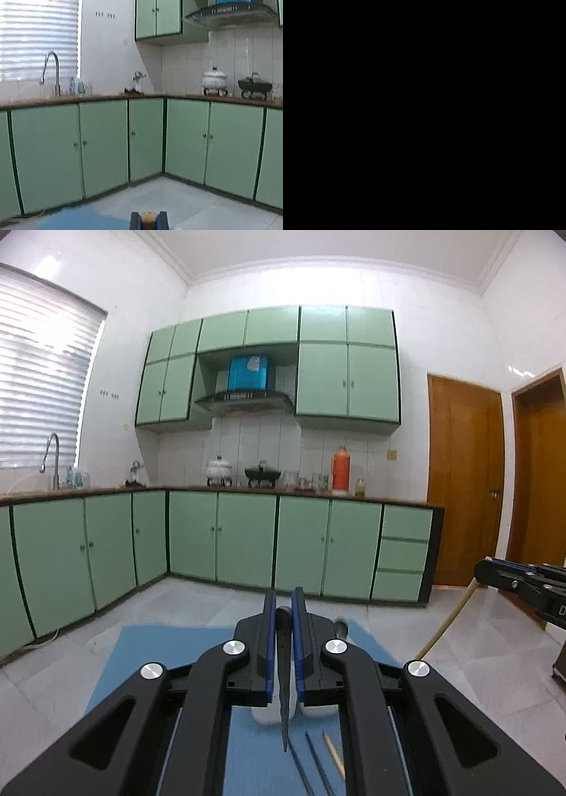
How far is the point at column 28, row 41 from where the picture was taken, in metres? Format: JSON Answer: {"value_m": 1.94}
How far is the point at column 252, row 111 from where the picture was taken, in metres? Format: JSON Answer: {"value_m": 1.68}
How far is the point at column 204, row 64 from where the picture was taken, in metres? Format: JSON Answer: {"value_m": 2.56}
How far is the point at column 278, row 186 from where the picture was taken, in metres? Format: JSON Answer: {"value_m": 1.55}
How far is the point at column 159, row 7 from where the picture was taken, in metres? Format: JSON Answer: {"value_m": 2.38}
